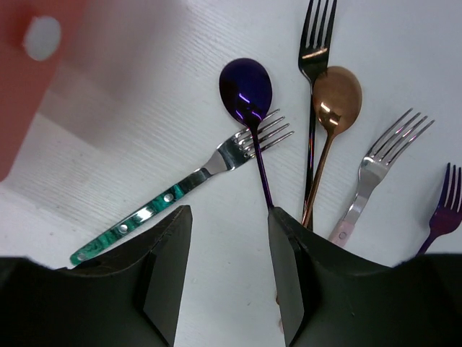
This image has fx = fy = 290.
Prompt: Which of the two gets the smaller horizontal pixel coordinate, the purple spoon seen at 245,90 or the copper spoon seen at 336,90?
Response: the purple spoon

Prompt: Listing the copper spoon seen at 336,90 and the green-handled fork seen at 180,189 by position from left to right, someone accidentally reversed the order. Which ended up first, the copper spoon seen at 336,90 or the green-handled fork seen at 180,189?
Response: the copper spoon

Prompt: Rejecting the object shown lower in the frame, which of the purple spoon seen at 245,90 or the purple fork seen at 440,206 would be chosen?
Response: the purple spoon

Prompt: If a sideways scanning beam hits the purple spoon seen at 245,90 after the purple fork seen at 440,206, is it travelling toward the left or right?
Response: left

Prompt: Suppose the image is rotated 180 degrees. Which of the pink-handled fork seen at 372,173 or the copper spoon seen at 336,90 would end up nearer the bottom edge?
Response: the copper spoon

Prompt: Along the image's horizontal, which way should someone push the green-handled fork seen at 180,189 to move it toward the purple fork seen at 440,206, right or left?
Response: right

